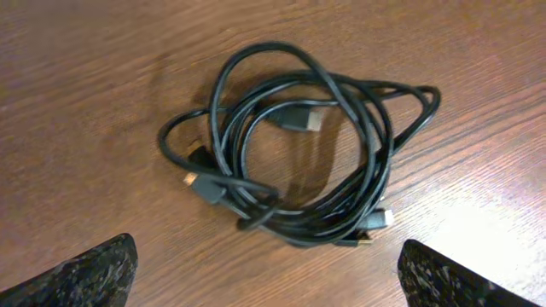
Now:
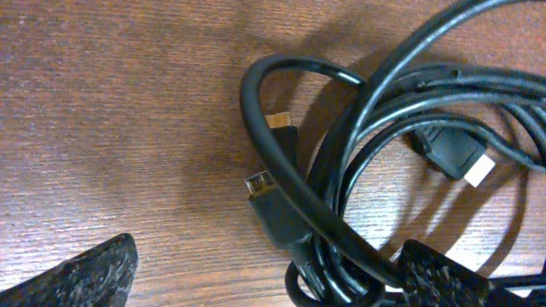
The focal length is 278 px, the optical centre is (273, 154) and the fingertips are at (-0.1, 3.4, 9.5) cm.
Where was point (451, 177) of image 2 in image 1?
[307, 132]
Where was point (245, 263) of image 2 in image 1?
[216, 231]
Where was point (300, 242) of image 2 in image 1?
[222, 195]
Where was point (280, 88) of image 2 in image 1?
[190, 130]
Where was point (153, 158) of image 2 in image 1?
[141, 196]
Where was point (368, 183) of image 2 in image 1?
[264, 156]
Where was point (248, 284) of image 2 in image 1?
[223, 242]
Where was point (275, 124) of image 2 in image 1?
[192, 150]
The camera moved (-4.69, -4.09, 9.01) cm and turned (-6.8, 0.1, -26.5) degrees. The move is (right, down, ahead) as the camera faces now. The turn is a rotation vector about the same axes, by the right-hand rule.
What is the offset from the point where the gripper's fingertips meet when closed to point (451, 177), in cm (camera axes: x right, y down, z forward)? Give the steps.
Match in image 1: (307, 132)
Lens distortion: small
Corrected for the turn = (307, 132) rotated by (6.8, -0.1, 26.5) degrees = (321, 117)
Shift in x = 321 - 451 = -130 px
Pixels from centre = 321 - 273 = 48 px
Depth = (focal length × move right - pixels from centre × move ahead) / shift = (278 × (-4.69) - 48 × 9.01) / (-130) = (-1303.82 - 432.48) / (-130) = -1736.3 / (-130) = 13.4 cm
Right of the camera = (x - centre x) × depth / focal length = (451 - 273) × 13.4 / 278 = 8.6 cm
Down from the camera = (y - centre y) × depth / focal length = (177 - 154) × 13.4 / 278 = 1.1 cm
Offset = (right, down, depth) - fingertips = (8.6, 1.1, 13.4) - (-0.1, 3.4, 9.5) = (8.7, -2.3, 3.9) cm
Between the fingers? no
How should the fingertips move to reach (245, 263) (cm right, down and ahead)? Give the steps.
Match in image 1: (216, 231)
Lens distortion: small
Corrected for the turn = (216, 231) rotated by (6.8, -0.1, 26.5) degrees = (196, 165)
Shift in y = 165 - 263 = -98 px
Pixels from centre = 165 - 154 = 11 px
Depth = (focal length × move down - pixels from centre × move ahead) / shift = (278 × (-4.09) - 11 × 9.01) / (-98) = (-1137.02 - 99.11) / (-98) = -1236.13 / (-98) = 12.6 cm
Right of the camera = (x - centre x) × depth / focal length = (245 - 273) × 12.6 / 278 = -1.3 cm
Down from the camera = (y - centre y) × depth / focal length = (263 - 154) × 12.6 / 278 = 4.9 cm
Offset = (right, down, depth) - fingertips = (-1.3, 4.9, 12.6) - (-0.1, 3.4, 9.5) = (-1.2, 1.5, 3.1) cm
Between the fingers? no
